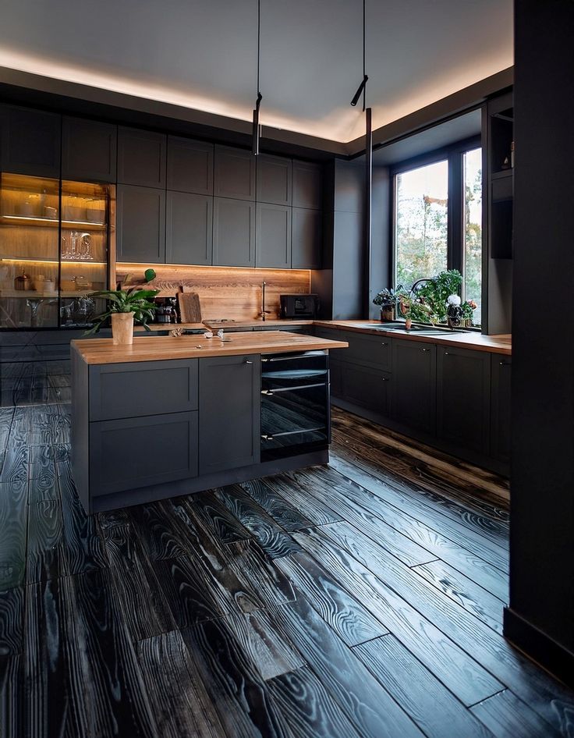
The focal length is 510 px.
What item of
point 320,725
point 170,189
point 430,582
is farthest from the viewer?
point 170,189

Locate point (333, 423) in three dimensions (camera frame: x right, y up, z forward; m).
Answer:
(0.43, -0.51, 4.70)

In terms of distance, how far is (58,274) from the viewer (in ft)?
15.3

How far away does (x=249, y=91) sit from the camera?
4.63 m

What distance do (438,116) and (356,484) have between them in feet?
11.1

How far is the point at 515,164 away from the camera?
1670 millimetres

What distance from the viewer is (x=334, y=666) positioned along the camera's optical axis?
1603 millimetres

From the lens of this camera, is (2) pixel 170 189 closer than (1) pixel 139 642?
No

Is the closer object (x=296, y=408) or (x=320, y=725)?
(x=320, y=725)

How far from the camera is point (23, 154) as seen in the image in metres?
4.43

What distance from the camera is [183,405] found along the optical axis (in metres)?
2.91

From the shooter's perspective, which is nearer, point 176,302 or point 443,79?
point 443,79

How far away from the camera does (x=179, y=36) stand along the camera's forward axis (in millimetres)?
3656

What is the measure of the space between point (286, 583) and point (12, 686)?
1.01 m

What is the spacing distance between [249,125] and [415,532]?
4308 millimetres

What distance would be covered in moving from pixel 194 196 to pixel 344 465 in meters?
3.35

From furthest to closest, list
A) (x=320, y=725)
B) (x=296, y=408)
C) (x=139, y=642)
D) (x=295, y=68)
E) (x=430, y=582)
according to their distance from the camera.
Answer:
(x=295, y=68)
(x=296, y=408)
(x=430, y=582)
(x=139, y=642)
(x=320, y=725)

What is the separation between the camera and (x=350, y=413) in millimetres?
5156

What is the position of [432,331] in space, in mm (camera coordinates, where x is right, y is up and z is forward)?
(1328, 338, 4613)

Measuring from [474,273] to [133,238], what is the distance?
3.38 m

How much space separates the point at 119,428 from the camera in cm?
273

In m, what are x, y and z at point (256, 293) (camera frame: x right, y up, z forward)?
(-0.37, 0.93, 6.21)

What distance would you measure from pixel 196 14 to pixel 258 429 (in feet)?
9.11
